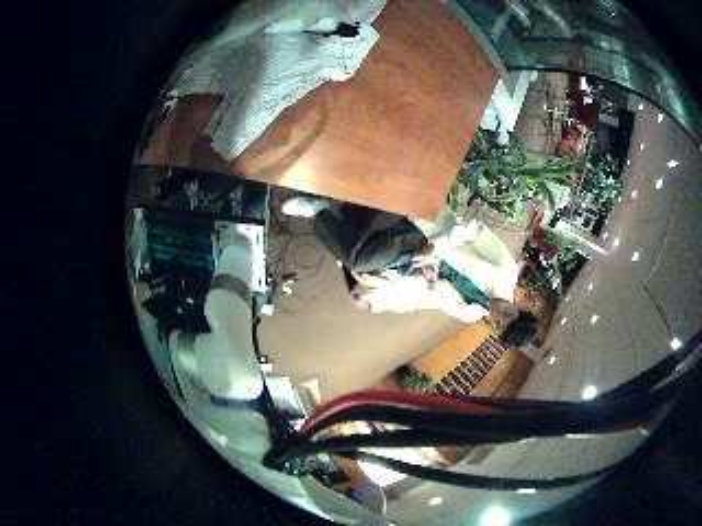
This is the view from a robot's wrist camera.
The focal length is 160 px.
| point (545, 312) distance from lens | 4.8 m |
| estimated depth of point (389, 336) | 2.3 m |
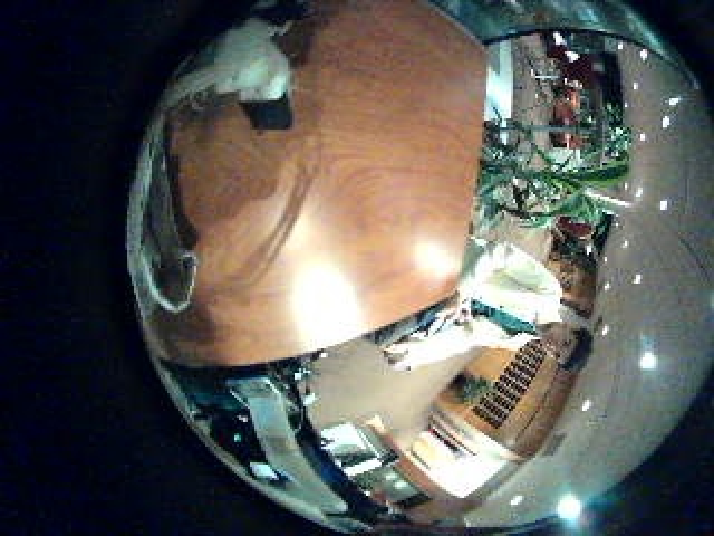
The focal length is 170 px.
| point (527, 117) distance from lens | 2.1 m |
| estimated depth of point (438, 329) | 0.7 m |
